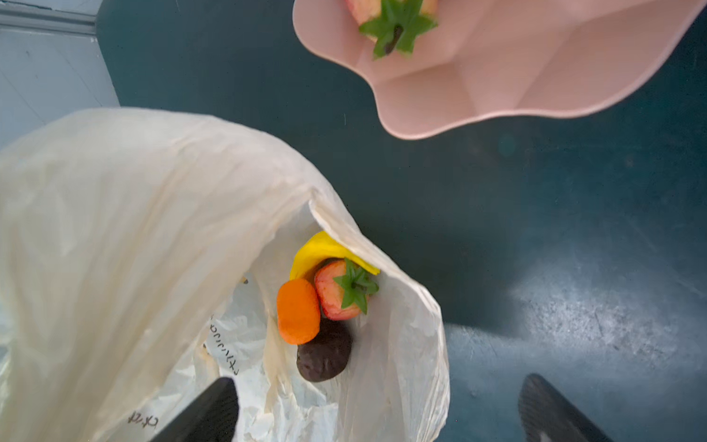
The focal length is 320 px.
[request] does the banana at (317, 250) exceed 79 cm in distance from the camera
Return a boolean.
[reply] False
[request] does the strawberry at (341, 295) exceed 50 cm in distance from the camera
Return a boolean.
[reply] False
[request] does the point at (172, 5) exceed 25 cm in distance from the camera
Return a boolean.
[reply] True
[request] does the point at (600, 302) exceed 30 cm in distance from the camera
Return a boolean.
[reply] False
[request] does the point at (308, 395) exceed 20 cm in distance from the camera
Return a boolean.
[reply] True
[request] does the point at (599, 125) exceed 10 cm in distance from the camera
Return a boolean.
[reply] True
